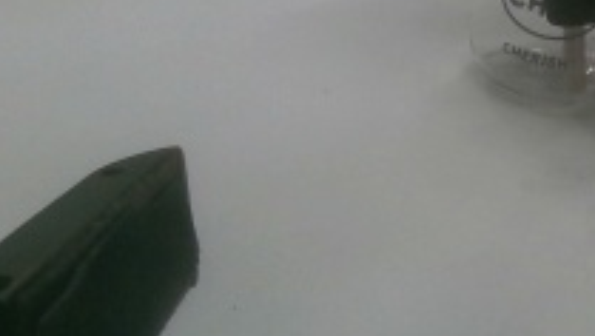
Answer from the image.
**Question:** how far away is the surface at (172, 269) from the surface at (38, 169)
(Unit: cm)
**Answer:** about 16.6 centimeters

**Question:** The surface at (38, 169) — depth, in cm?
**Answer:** about 23.7 centimeters

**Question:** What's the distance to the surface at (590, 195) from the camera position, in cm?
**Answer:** about 22.6 centimeters

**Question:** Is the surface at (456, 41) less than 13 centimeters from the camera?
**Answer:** no

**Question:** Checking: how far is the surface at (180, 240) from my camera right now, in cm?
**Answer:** about 9.0 centimeters

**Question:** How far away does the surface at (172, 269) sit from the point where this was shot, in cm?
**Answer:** about 8.8 centimeters

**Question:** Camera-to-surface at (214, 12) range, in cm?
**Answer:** about 33.4 centimeters

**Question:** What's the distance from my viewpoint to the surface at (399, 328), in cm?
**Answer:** about 18.1 centimeters

